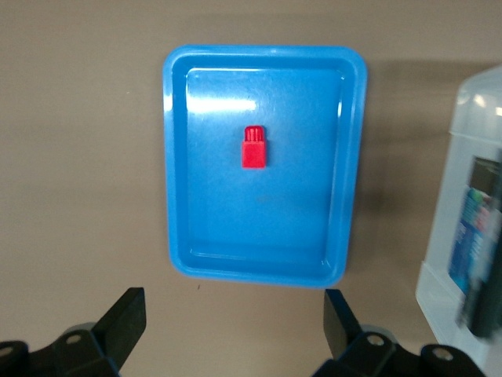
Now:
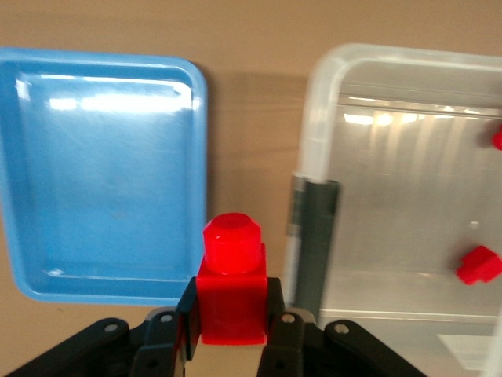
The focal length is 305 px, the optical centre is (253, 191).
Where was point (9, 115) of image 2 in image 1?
[180, 105]
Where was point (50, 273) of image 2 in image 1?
[196, 252]
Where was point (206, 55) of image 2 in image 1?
[362, 45]
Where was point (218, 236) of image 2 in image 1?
moved
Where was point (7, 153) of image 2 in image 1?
[176, 140]
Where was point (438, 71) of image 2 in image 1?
out of view
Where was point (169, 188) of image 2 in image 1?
[314, 173]
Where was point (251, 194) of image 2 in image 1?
[394, 179]
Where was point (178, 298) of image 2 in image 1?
[318, 279]
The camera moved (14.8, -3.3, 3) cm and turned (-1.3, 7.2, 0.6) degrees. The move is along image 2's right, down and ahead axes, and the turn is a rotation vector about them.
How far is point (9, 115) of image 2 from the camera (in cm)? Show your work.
In image 1: (180, 105)
Lens distortion: small
Without the rotation = (180, 105) rotated by (1.3, -7.2, -0.6) degrees = (136, 95)
Parallax in x = 136 − 9 = 127 px
Pixels from centre = 136 − 253 = -117 px
Depth = (focal length × move right − pixels from centre × move ahead) ÷ parallax = (305 × 14.8 − (-117) × 3) ÷ 127 = (4514 − (-351)) ÷ 127 = 4865 ÷ 127 = 38.3 cm
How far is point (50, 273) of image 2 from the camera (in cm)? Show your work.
In image 1: (196, 252)
Lens distortion: small
Without the rotation = (196, 252) rotated by (1.3, -7.2, -0.6) degrees = (156, 247)
Parallax in x = 156 − 50 = 106 px
Pixels from centre = 156 − 253 = -97 px
Depth = (focal length × move right − pixels from centre × move ahead) ÷ parallax = (305 × 14.8 − (-97) × 3) ÷ 106 = (4514 − (-291)) ÷ 106 = 4805 ÷ 106 = 45.3 cm
